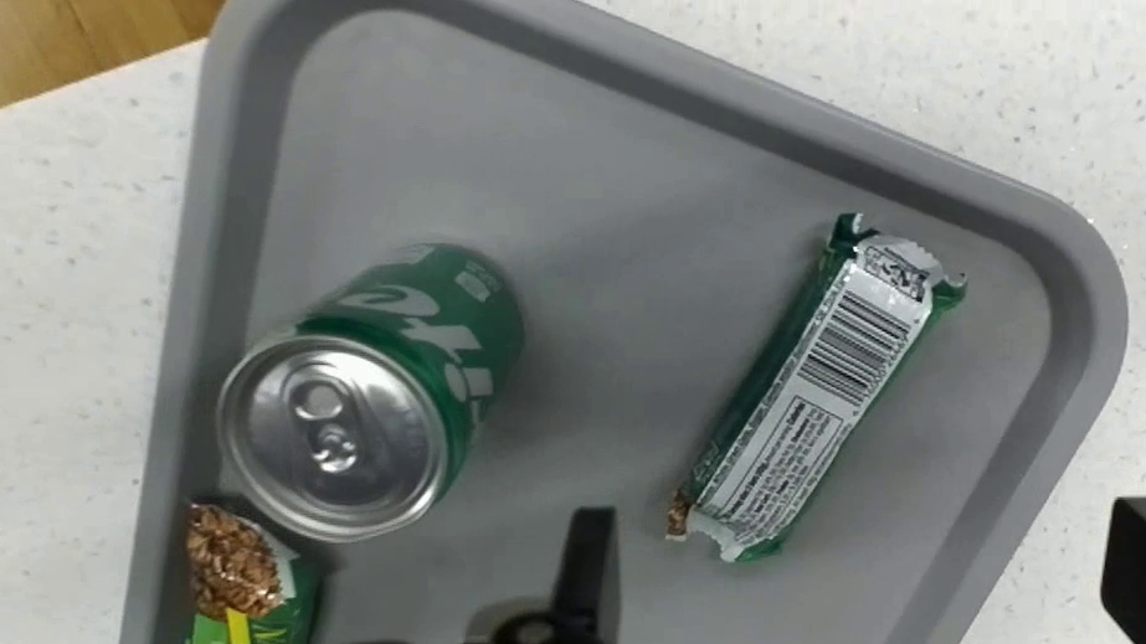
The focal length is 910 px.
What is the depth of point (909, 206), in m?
0.299
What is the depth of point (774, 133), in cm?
28.0
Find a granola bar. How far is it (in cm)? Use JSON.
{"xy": [815, 397], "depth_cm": 30.0}
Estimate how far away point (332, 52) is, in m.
0.277
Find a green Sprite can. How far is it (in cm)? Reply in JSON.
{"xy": [417, 335], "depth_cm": 22.5}
